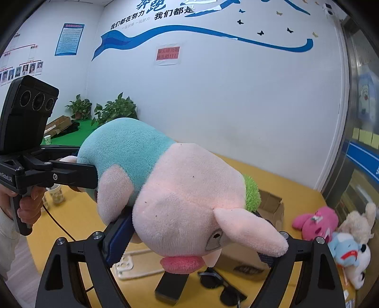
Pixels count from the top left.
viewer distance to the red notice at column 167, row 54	35.9 inches
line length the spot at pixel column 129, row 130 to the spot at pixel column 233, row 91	36.6 inches
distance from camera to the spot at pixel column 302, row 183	31.9 inches
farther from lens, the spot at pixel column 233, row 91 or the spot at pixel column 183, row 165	The spot at pixel column 233, row 91
